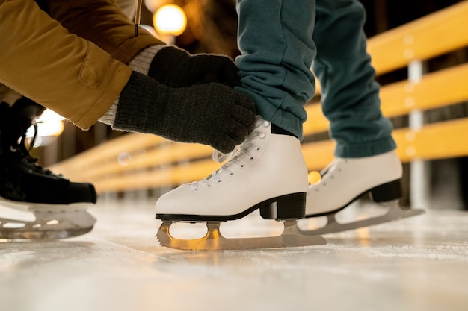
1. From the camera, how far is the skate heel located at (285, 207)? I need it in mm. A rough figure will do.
1208 mm.
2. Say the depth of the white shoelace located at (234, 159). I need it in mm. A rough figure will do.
1219 mm.
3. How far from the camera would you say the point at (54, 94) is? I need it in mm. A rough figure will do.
1127 mm.
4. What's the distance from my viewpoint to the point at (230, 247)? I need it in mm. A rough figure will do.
1177 mm.
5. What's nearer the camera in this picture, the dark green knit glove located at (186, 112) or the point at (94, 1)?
The dark green knit glove located at (186, 112).
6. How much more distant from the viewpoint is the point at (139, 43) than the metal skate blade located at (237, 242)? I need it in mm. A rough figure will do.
245 mm.
